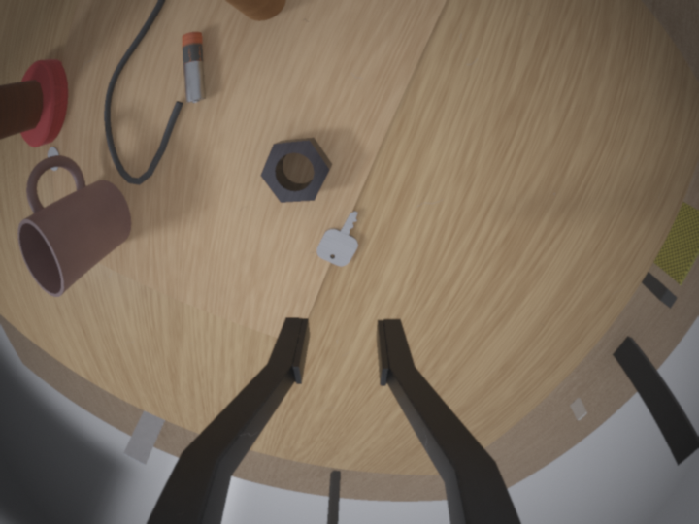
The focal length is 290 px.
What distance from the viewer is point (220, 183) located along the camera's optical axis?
0.194 metres

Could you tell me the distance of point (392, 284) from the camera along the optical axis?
9.30 inches

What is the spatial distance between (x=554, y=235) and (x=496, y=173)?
8.5 cm

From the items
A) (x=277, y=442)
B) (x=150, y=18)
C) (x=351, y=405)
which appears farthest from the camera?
(x=277, y=442)

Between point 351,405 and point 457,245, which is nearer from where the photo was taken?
point 457,245

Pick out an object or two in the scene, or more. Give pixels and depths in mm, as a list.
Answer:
- battery [193, 67]: 140 mm
- key [339, 243]: 212 mm
- mug [71, 228]: 139 mm
- nut [284, 183]: 182 mm

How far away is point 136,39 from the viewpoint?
0.419ft

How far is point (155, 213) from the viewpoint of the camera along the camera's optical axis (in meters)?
0.206

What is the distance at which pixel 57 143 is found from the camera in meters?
0.165

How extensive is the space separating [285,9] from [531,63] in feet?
0.563

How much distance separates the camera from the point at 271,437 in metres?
0.385

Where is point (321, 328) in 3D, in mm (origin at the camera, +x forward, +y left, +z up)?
(262, 26, -61)

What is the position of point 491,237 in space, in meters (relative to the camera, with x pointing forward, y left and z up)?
(0.212, -0.113, 0.020)

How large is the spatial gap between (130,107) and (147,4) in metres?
0.087

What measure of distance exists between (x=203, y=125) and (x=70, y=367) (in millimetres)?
587

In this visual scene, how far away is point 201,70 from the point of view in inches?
5.71

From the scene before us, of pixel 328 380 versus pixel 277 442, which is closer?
pixel 328 380

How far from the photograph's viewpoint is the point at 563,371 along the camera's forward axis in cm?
30.3
